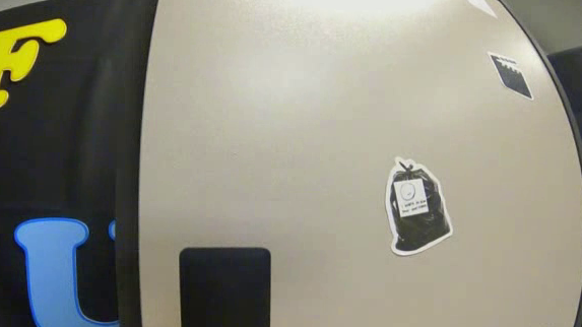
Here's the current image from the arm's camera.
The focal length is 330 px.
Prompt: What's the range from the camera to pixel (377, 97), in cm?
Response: 17.7

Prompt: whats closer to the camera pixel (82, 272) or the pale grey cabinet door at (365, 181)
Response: pale grey cabinet door at (365, 181)

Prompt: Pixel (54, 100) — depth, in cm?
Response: 54.1

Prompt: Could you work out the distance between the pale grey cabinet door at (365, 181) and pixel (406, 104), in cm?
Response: 6.2

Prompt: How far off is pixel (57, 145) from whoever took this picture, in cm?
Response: 51.8

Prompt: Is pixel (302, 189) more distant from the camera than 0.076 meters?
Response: yes

